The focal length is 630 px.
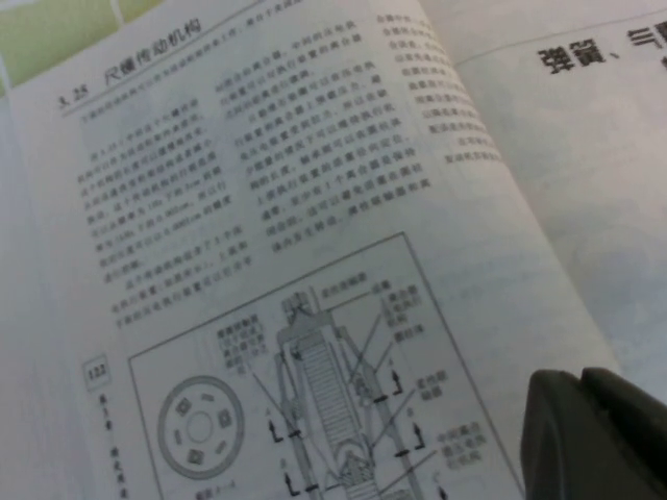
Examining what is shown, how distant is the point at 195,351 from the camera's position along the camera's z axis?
193mm

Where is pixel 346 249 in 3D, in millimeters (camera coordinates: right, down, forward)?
(5, -3, 187)

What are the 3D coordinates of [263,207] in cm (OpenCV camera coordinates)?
(-2.1, -1.6, 19.9)

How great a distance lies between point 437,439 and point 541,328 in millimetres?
42

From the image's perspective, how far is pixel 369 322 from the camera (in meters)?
0.178

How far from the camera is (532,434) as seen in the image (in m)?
0.110

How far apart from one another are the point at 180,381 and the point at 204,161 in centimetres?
7.3

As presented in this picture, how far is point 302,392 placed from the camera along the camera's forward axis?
0.178 metres

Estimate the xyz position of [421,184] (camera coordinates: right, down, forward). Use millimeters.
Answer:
(28, -22, 190)

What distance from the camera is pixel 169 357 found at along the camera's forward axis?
0.639ft

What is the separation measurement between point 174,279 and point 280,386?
2.02 inches

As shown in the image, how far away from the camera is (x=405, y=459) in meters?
0.165

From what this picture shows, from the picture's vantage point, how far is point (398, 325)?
0.176m

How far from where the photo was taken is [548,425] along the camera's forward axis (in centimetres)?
9.6

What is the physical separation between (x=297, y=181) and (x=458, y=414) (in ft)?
0.278

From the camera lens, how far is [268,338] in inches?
7.33

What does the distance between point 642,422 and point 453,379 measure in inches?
3.16
